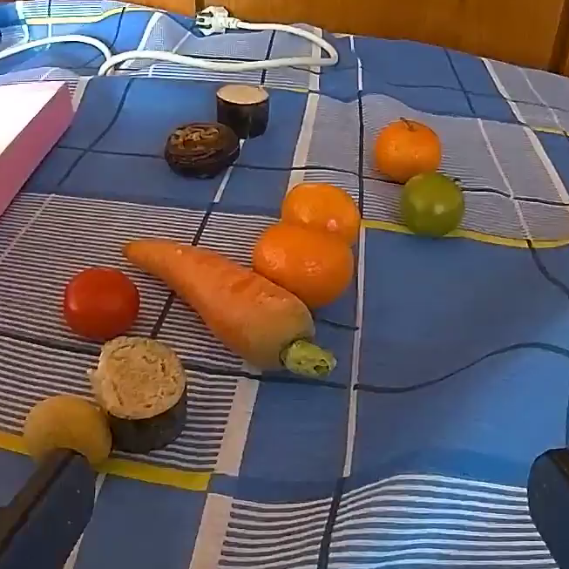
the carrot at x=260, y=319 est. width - 2.7 cm.
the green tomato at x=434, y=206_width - 3.2 cm.
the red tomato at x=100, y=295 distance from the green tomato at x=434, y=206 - 16.3 cm.
